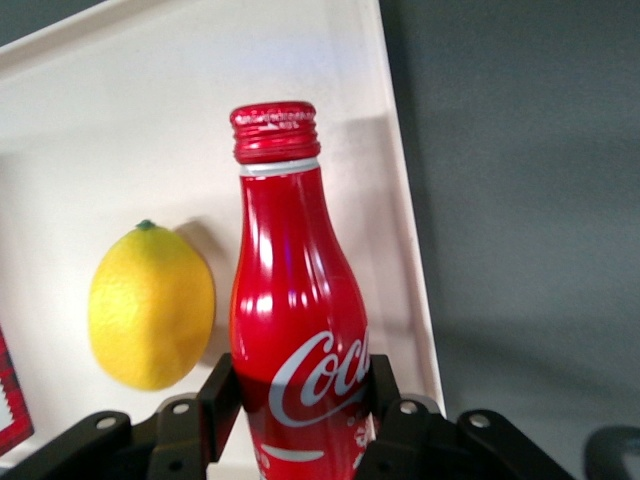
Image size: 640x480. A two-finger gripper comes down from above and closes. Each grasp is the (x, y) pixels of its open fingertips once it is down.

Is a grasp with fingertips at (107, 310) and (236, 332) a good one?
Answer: Yes

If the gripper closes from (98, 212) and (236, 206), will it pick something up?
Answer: No

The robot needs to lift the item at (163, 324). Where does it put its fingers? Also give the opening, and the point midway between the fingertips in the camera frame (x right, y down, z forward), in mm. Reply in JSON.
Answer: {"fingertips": [[116, 233], [219, 367]], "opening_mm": 87, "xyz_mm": [-80, 30, 195]}

